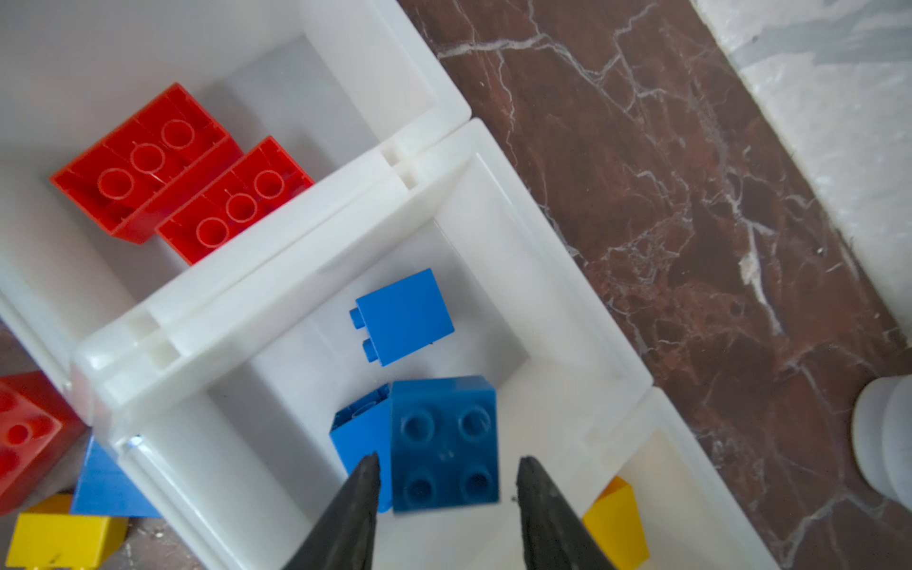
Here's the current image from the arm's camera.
Q: Someone who gets it wrong says the blue brick at (109, 495) is on which side of the gripper in the camera view, right or left?
(A) left (B) right
A: (B)
Q: If you listed the objects in the order a Hebrew reader scans a line, which comes first, the blue brick at (109, 495) or the blue lego at (403, 313)?
(A) the blue lego (B) the blue brick
A: (A)
Q: Using clock directions with 12 straight ahead, is the red lego at (166, 153) nearer 9 o'clock or 3 o'clock for someone behind the camera facing the same way?
(A) 3 o'clock (B) 9 o'clock
A: (B)
Q: From the camera's perspective, if the gripper moves sideways to knock the red lego at (166, 153) aside, is the gripper side farthest from the red lego at (166, 153) its right or left?
(A) left (B) right
A: (B)
